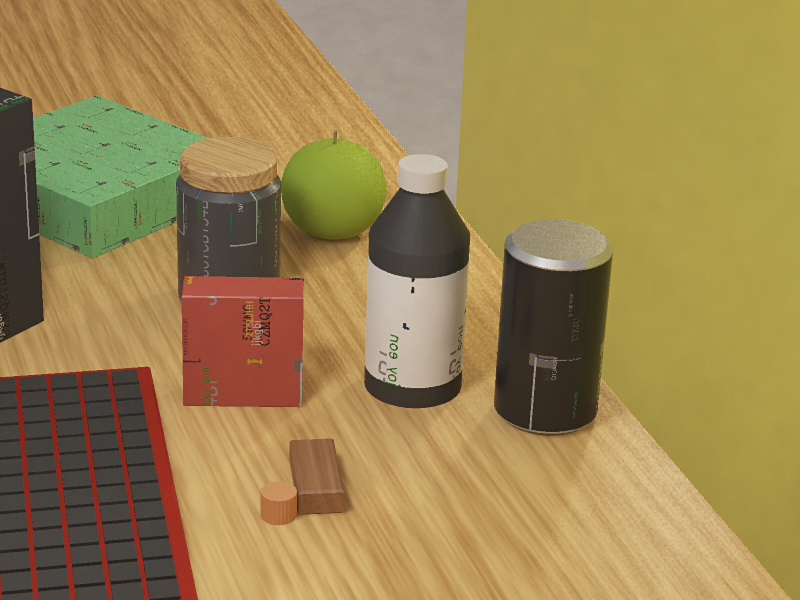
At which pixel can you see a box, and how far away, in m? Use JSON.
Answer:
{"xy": [242, 341], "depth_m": 1.216}

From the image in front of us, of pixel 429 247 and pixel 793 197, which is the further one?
pixel 793 197

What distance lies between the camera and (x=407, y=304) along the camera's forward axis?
1.210 m

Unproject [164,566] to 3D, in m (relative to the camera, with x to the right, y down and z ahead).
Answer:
(-0.127, 0.144, 1.054)

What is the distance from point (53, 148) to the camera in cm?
148.2

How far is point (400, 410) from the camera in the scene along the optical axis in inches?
48.87

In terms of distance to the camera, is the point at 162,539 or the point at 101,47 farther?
the point at 101,47

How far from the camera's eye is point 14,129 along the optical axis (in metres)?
1.248

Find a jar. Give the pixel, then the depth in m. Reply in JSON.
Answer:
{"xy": [228, 210], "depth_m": 1.295}

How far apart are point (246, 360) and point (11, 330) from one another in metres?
0.183

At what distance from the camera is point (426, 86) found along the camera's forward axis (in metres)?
3.597

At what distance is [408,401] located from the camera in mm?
1242

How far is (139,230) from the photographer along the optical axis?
1443 millimetres

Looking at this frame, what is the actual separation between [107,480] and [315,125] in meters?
0.590

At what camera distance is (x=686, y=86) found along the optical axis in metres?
1.748

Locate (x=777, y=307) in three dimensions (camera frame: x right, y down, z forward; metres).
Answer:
(0.316, 0.006, 1.640)

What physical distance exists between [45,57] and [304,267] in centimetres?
47.7

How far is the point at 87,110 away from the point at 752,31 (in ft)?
1.803

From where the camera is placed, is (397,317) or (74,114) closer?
(397,317)
